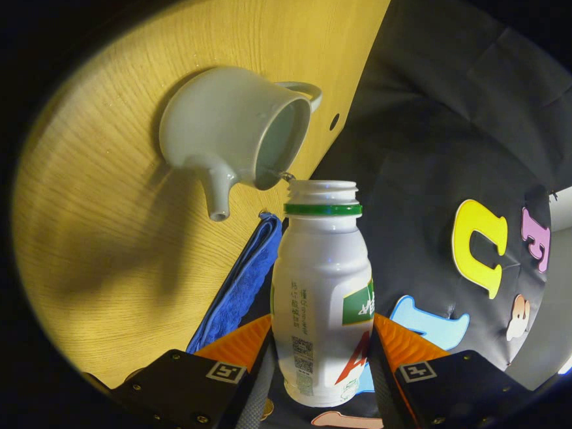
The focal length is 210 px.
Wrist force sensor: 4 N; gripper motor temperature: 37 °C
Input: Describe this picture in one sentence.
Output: A gripper with orange pads holds an open white plastic bottle beside a pale teapot on a wooden surface.
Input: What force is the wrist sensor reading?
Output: The wrist force sensor reads 4 N.
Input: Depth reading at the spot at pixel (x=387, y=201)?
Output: ~49.1 centimeters
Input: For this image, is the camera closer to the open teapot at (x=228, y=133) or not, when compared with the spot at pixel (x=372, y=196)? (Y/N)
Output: Y
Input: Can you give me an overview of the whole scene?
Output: A gripper with black fingers and orange pads is holding a white bottle with a green ring around its neck. Next to it, a pale grey-green teapot without a lid sits on a light wooden surface, near a folded blue cloth. Beyond that is a black covering decorated with colourful letter shapes, including a yellow U.
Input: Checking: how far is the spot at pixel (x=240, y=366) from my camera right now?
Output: ~6.4 centimeters
